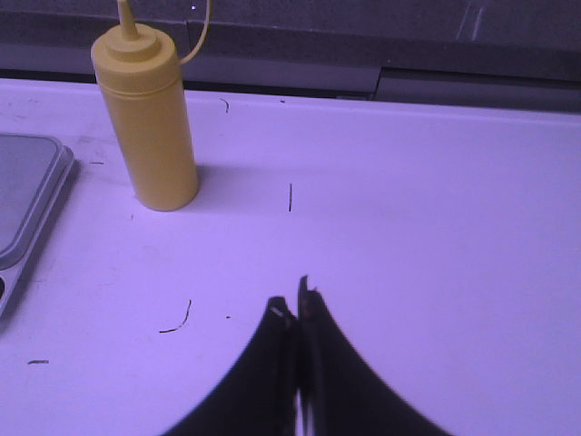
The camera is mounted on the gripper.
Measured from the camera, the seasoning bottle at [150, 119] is 14 inches away.
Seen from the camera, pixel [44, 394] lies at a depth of 13 inches.
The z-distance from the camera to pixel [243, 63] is 21 inches.
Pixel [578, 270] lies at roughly 17 inches from the camera.
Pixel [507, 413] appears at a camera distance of 13 inches.
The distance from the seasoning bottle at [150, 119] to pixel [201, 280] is 6 inches.
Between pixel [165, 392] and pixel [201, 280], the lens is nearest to pixel [165, 392].
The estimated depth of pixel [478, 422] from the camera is 13 inches.
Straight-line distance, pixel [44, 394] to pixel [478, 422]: 13 inches.
